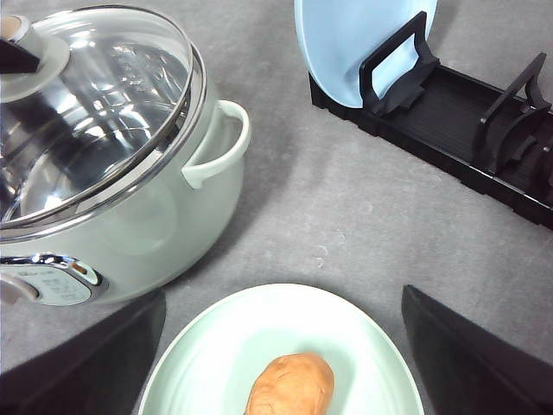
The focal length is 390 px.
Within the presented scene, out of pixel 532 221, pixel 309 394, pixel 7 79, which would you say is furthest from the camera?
pixel 532 221

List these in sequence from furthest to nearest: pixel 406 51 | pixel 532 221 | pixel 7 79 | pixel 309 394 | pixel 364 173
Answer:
pixel 406 51, pixel 364 173, pixel 532 221, pixel 7 79, pixel 309 394

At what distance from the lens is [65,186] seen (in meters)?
0.40

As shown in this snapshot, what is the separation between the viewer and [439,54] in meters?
0.48

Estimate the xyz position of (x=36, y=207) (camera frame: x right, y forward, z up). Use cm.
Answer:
(-24.3, 38.6, -0.1)

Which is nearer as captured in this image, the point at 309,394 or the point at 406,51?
the point at 309,394

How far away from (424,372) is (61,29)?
41.1 centimetres

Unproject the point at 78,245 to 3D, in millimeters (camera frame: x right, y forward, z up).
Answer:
(-138, 264, -26)

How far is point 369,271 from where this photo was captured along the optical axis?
13.60 inches

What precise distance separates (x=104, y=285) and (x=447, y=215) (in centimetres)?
30.0

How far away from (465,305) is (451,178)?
0.13 m

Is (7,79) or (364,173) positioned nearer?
(7,79)

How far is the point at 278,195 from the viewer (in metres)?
0.40

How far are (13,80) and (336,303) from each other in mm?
290

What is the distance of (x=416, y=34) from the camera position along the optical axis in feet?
1.38

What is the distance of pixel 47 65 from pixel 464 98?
39.6 centimetres

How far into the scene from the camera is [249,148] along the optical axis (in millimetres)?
445

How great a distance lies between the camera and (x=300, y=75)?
50.1 centimetres

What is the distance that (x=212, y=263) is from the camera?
0.37 metres

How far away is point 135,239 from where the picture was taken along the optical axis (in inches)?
11.09

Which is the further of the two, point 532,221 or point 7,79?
point 532,221

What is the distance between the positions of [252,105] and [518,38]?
1.094 ft

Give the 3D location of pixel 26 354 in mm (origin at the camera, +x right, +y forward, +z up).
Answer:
(-230, 349, -132)
